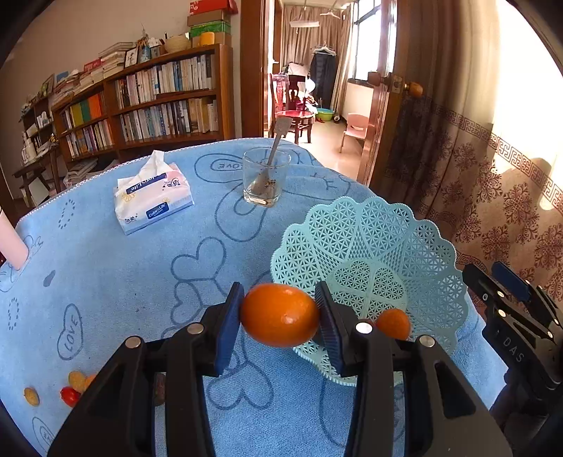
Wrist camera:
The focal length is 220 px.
- ok so the spoon seen at <266, 179> and point <226, 103>, which one is further away from the camera in this shot
= point <226, 103>
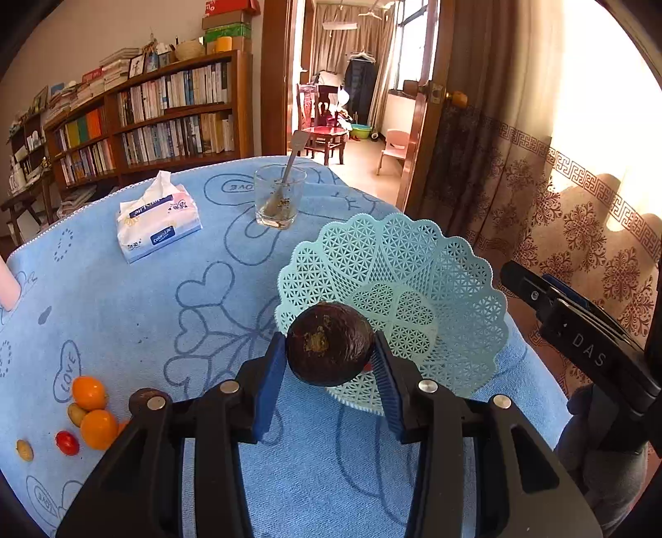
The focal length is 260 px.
- ok so the tissue pack seen at <157, 219> and the round dark brown fruit seen at <331, 344>, which one is further away from the camera in this shot
= tissue pack
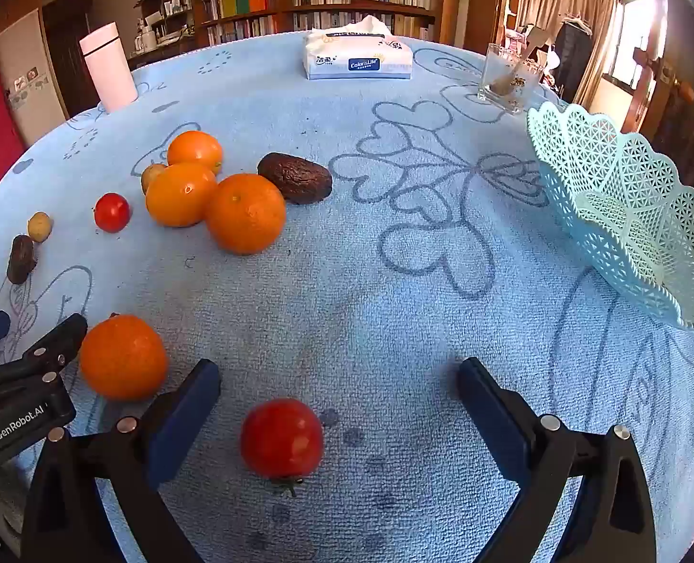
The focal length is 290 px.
- ok so the orange seen at <123, 358> and the dark avocado-like fruit seen at <295, 178>, which one is further away from the camera in this shot
= dark avocado-like fruit
